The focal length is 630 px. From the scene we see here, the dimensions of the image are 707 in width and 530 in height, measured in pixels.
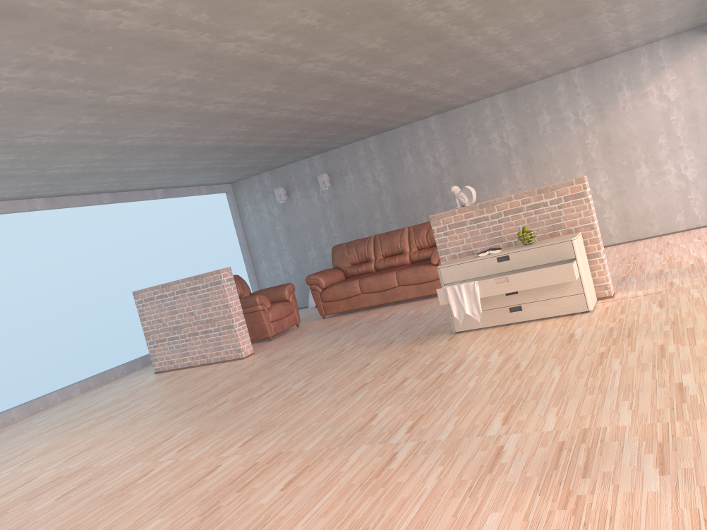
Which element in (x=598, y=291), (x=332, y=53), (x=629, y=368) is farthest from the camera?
(x=598, y=291)

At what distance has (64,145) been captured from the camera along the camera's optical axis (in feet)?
18.1

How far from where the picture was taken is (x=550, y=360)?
394 cm

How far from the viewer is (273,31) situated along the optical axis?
4030mm

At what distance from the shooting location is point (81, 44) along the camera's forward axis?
3.45 meters

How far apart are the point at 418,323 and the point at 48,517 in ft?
12.9

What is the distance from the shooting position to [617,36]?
7.04 metres

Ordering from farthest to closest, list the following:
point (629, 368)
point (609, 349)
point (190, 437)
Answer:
1. point (190, 437)
2. point (609, 349)
3. point (629, 368)

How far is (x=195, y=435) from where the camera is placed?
14.3 ft

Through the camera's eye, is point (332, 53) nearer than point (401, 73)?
Yes

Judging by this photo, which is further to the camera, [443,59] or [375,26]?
[443,59]

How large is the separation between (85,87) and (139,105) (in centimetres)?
76

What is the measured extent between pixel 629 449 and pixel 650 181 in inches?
267

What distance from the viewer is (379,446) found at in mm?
3199

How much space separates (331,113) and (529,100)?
10.6ft

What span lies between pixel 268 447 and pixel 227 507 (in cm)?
75

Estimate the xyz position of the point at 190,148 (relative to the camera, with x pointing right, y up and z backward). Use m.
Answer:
(-1.86, 1.32, -7.12)

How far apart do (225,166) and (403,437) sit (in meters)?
6.61

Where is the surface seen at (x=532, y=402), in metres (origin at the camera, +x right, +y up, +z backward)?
(0.93, -0.72, -3.26)

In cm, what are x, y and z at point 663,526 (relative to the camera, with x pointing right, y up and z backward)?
(94, -79, -189)

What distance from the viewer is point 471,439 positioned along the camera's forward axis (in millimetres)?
2977

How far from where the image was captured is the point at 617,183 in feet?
27.9

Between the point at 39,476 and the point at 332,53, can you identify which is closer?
the point at 39,476
